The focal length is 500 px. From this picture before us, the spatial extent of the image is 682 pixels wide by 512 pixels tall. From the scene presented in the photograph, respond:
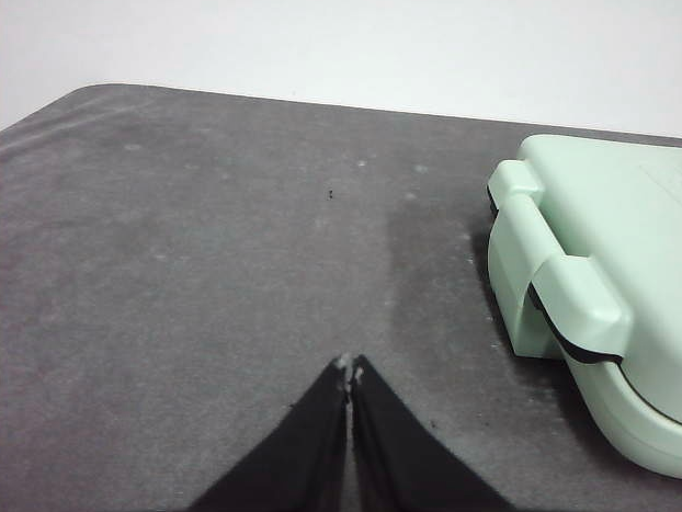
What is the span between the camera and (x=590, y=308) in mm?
217

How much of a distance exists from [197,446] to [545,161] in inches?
10.81

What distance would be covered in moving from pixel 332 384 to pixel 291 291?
236 mm

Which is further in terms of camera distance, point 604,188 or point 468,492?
point 604,188

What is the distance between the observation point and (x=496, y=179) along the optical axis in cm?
34.6

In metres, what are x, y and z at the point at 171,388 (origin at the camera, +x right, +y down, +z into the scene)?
(-0.087, 0.069, 0.260)

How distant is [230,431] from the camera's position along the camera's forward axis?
0.242 meters

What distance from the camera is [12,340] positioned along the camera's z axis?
28.0 centimetres

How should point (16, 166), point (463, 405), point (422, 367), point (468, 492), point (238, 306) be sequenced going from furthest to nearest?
point (16, 166), point (238, 306), point (422, 367), point (463, 405), point (468, 492)

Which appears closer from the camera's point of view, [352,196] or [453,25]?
[352,196]

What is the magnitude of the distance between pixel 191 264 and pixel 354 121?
14.32 inches

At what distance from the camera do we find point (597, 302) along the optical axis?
0.219m

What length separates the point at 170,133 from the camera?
1.817 feet

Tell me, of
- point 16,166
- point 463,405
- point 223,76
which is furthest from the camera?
point 223,76

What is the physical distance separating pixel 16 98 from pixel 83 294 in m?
0.547

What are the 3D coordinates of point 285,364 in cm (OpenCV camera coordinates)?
(-3.1, 6.1, 28.0)

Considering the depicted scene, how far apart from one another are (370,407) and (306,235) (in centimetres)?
31.0

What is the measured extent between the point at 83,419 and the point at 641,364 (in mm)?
251

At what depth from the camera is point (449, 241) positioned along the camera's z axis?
406mm

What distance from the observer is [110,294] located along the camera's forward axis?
31.8 cm

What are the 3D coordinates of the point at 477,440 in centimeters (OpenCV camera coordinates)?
(6.8, 9.2, 24.9)

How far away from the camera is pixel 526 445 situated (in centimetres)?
24.9

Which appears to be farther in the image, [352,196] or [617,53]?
[617,53]
